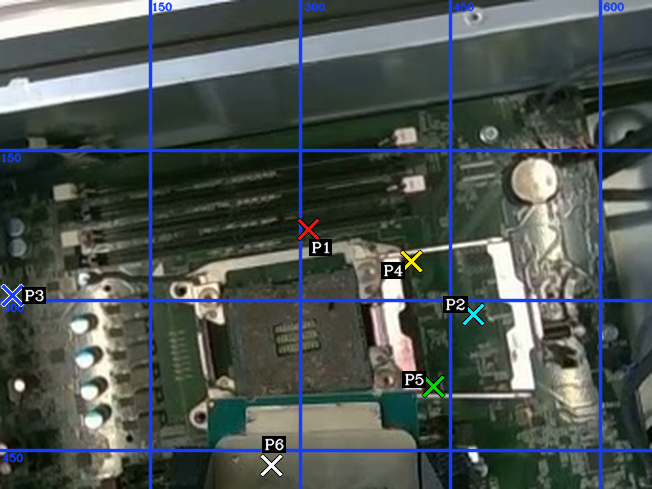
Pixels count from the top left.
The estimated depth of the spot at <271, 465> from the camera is 15.9 centimetres.
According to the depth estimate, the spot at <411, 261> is 33.4 centimetres from the camera.
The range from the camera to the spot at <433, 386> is 33.4 centimetres.
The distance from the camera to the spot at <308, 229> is 33.0 centimetres.
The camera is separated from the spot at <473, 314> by 33.6 centimetres.
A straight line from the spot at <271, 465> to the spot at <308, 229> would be 18.0 centimetres long.
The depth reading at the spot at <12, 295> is 32.5 centimetres.
